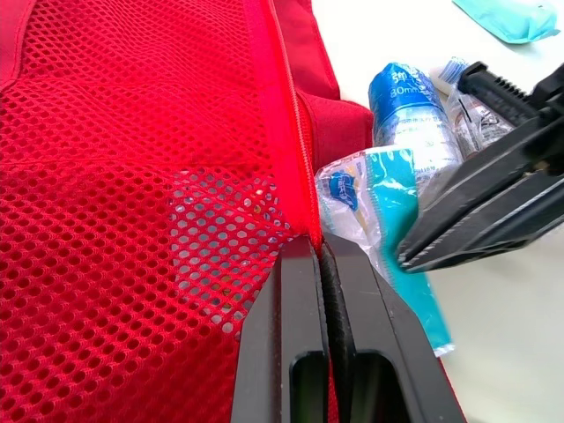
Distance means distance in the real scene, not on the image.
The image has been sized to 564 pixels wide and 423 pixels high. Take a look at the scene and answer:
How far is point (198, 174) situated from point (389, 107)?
9.7 centimetres

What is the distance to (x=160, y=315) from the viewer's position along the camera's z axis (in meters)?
0.09

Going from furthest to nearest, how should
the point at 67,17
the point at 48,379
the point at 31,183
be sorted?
the point at 67,17
the point at 31,183
the point at 48,379

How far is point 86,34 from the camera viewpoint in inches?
6.01

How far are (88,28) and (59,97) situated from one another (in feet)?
0.15

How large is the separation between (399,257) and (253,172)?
0.06 m

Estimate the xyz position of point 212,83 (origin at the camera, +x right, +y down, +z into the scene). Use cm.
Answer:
(-3.0, -5.5, 14.9)

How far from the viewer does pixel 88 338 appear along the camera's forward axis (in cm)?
8.9

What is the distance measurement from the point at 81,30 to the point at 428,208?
0.546 feet

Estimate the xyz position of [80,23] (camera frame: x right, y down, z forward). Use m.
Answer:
(-0.092, -0.086, 0.157)

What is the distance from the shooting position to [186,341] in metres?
0.09

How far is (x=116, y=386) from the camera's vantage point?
83mm

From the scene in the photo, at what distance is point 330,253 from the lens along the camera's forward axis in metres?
0.08

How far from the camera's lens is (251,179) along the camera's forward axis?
124mm

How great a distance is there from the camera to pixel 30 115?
12.5 cm

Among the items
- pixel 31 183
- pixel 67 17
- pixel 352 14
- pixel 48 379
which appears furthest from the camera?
pixel 352 14

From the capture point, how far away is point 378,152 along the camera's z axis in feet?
0.43

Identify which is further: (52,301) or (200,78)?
(200,78)

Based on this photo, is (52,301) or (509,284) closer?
(52,301)

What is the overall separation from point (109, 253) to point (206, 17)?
5.06 inches

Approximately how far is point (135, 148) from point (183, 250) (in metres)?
0.04

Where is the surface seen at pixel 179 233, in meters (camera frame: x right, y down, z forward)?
(-0.032, 0.007, 0.110)

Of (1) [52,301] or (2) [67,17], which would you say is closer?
(1) [52,301]
